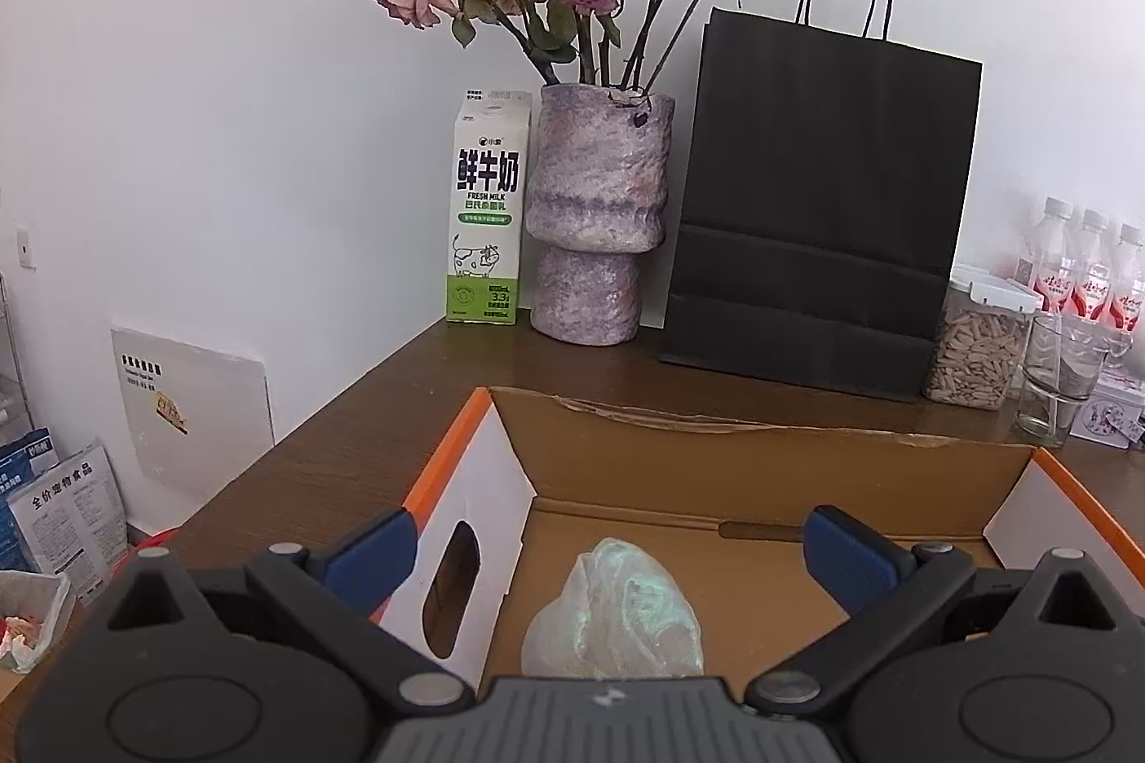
Operator: Teleop here, how wide is the milk carton located at (492, 130) so I can set the jaws? (in mm) Leave out the unit.
Robot: 70
Operator: Tell me the distance between the camera and the black paper bag located at (831, 144). (in mm) Leave out the unit.
Robot: 486
Operator: Where along the depth axis is the milk carton located at (492, 130), counting from the camera? (in mm) Leave out the unit.
Robot: 545
